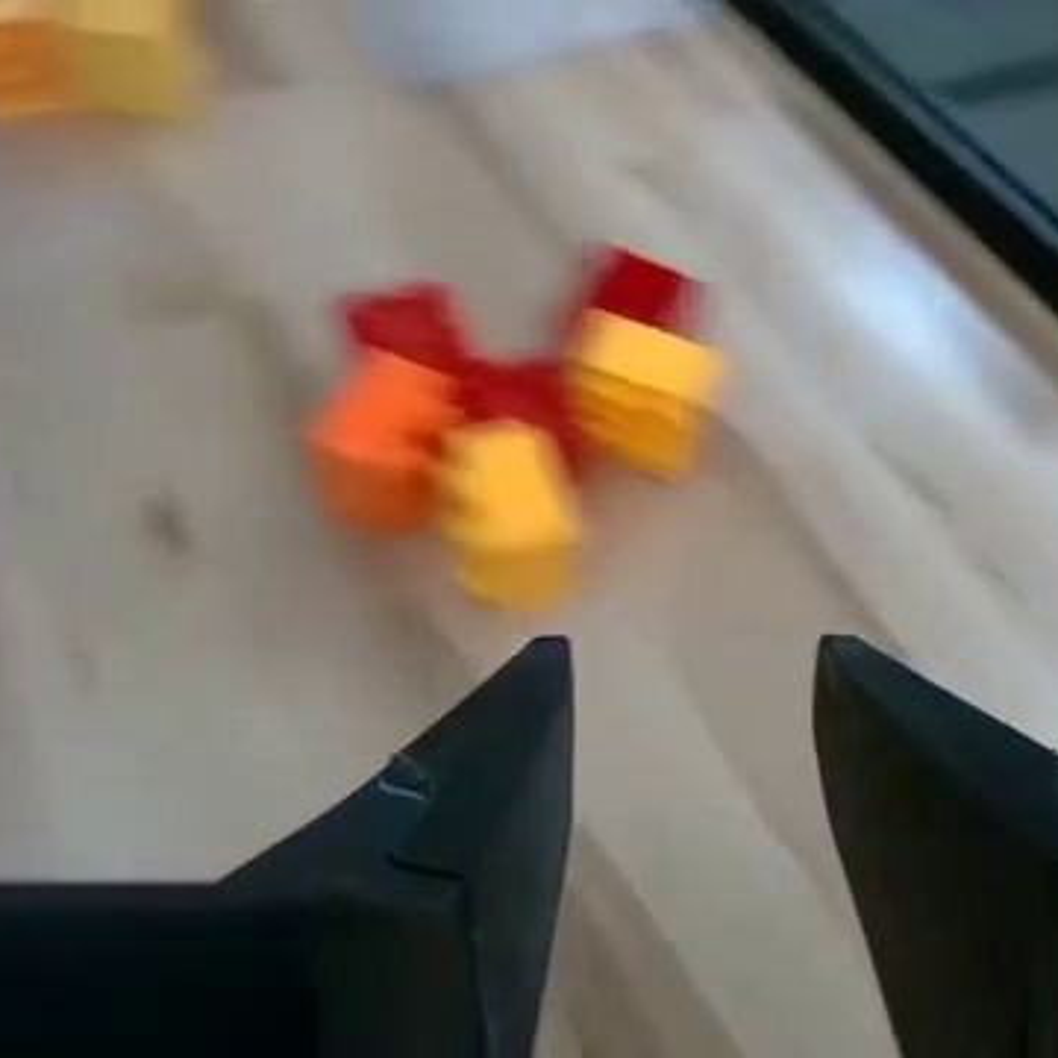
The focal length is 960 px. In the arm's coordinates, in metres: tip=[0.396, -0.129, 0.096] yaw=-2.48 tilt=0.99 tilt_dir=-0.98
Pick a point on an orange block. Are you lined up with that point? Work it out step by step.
Orange block: at (371, 436)
Spot straight below the gripper: (620, 926)
Offset right in the picture: about -0.062 m
Offset up in the picture: about 0.096 m
Picture right, in the arm's axes = (cos(yaw), sin(yaw)) = (cos(-2.48), sin(-2.48)) = (-0.789, -0.614)
Picture up, in the arm's axes = (-sin(yaw), cos(yaw)) = (0.614, -0.789)
Move = offset right * picture right + offset up * picture up = -0.062 * (-0.789, -0.614) + 0.096 * (0.614, -0.789) = (0.108, -0.038) m
Target = tip + move = (0.396, -0.129) + (0.108, -0.038) = (0.504, -0.167) m
Distance to move = sqrt(0.108^2 + (-0.038)^2) = 0.114 m
Lined up (within 0.02 m)? 0.114 >= 0.02, so no
